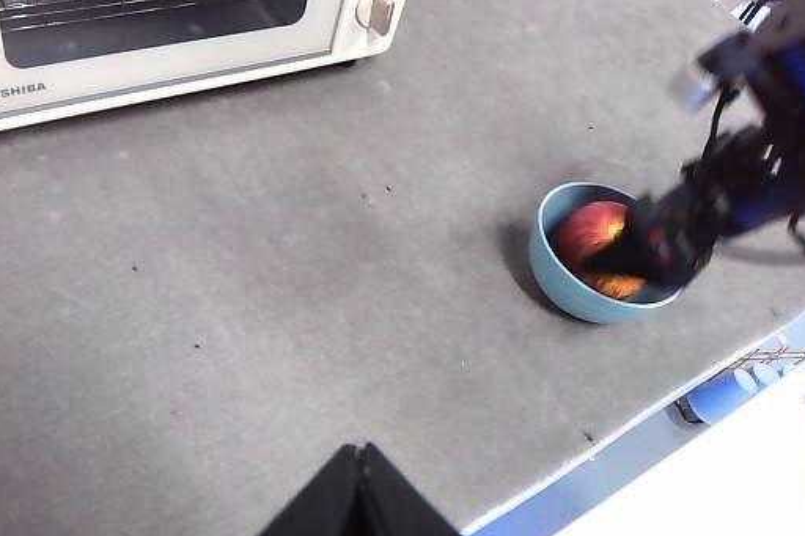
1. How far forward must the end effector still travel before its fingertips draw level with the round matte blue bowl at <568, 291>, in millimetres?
about 401 millimetres
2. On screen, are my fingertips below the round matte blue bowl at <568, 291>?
yes
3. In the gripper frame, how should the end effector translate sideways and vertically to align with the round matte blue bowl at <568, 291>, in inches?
right by 6.1 inches, down by 3.7 inches
